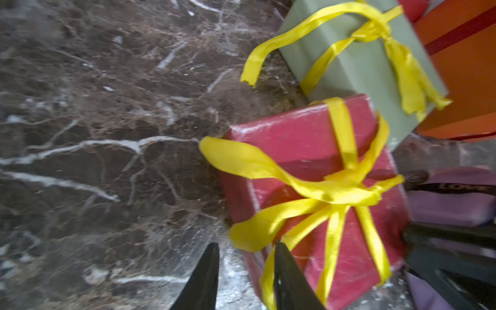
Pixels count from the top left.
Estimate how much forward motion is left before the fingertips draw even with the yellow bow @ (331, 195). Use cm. Approx. 2.1 centimeters.
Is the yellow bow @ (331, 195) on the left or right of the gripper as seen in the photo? Right.
